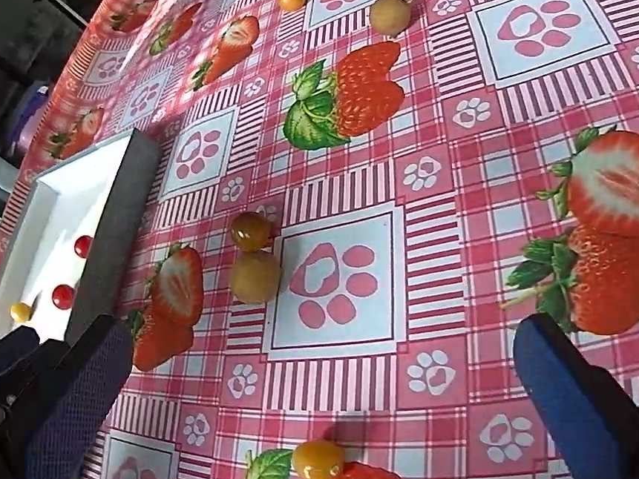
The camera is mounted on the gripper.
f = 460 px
Input: Where the white tray seen at x=50, y=219 is the reference, is the brown fruit seen at x=257, y=270 right or left of it in the photo?
Output: right
Input: To reach the white tray seen at x=50, y=219, which is stationary, would the brown fruit seen at x=257, y=270 move closer to the camera or farther from the camera?
Output: farther
Input: is a 4.2 centimeters opening between the fingers too small for the brown fruit seen at x=257, y=270? (Y/N)
Output: N
